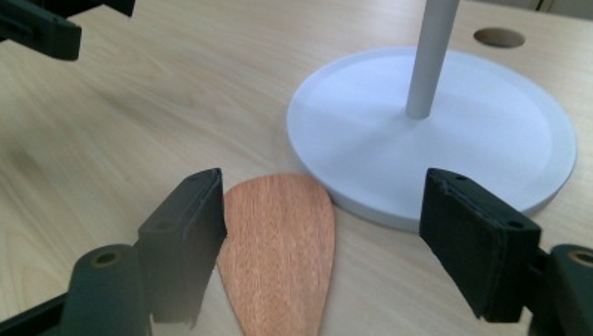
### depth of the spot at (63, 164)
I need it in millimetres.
Approx. 258 mm

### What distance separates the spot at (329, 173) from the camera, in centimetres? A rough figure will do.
Approx. 22 cm

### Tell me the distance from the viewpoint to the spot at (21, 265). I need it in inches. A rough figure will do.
Approx. 8 in

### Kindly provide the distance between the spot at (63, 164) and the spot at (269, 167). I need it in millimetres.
Approx. 171 mm

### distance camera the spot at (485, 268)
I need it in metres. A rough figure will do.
Approx. 0.07 m

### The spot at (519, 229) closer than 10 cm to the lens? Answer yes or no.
Yes

